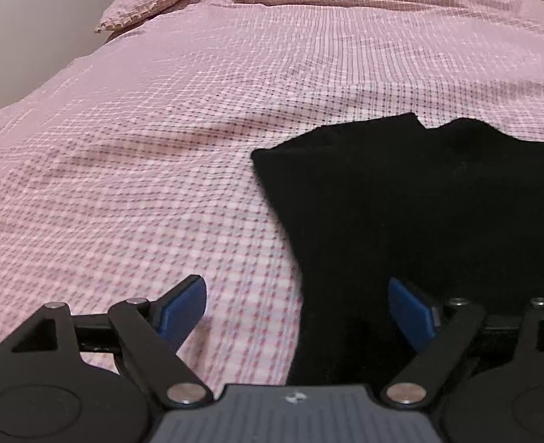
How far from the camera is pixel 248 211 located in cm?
22.6

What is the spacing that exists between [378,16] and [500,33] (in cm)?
24.0

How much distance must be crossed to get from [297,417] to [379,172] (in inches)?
7.35

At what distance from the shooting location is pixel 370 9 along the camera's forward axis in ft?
2.223

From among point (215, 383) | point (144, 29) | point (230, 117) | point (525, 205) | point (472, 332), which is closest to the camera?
point (472, 332)

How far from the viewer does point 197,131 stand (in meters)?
0.299

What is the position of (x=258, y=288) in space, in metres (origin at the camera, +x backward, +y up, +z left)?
(-0.183, -0.033, 0.007)

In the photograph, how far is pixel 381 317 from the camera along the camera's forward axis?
0.150m

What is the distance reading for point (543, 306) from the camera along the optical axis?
0.086 metres

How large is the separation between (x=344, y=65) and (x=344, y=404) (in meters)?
0.406

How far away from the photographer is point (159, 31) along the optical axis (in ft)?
2.262

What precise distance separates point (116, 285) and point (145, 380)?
0.137 meters

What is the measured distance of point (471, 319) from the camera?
8.8cm

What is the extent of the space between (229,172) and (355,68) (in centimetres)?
22.3

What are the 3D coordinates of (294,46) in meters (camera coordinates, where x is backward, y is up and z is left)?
(-0.479, 0.243, -0.029)

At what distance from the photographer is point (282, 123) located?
0.997ft

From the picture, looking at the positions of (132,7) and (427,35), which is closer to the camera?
(427,35)

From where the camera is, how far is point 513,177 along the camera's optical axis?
0.658 feet

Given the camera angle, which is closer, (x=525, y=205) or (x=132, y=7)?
(x=525, y=205)

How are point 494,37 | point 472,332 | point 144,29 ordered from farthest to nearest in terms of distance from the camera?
point 144,29, point 494,37, point 472,332

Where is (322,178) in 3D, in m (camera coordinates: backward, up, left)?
(-0.227, 0.026, -0.031)

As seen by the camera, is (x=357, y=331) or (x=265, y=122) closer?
(x=357, y=331)

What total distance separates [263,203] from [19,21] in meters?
1.945
